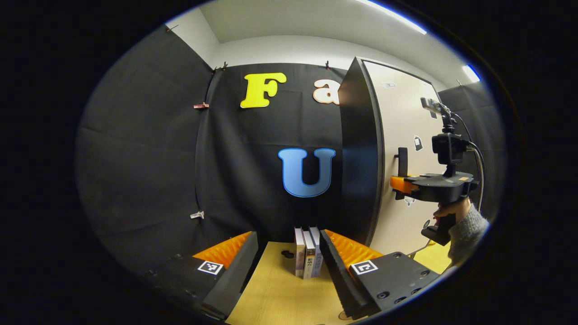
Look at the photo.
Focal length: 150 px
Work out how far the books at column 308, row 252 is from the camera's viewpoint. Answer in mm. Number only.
402
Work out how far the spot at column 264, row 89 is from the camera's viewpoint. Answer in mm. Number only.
806
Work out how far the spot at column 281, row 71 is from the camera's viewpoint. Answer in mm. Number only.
831
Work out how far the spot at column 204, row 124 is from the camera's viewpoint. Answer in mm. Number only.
762
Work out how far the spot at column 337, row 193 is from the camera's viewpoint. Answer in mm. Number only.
801
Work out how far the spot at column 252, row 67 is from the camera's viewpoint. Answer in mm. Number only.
823
